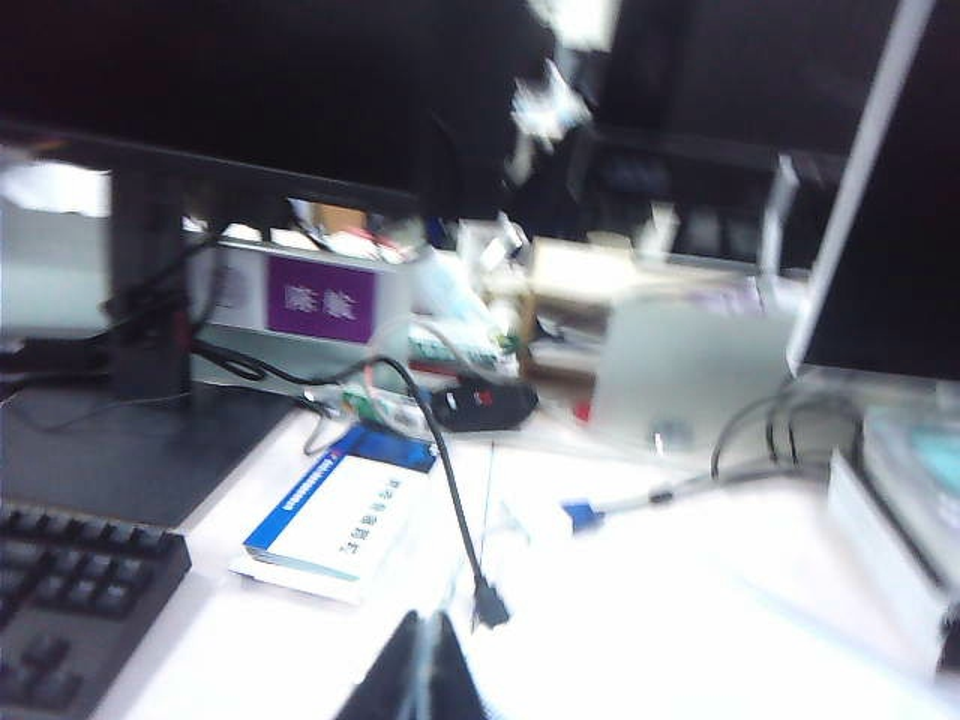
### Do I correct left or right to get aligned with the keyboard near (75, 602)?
left

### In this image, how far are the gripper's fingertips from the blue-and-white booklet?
roughly 440 millimetres

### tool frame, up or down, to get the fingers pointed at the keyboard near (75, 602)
down

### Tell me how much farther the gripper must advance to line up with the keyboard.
roughly 216 millimetres

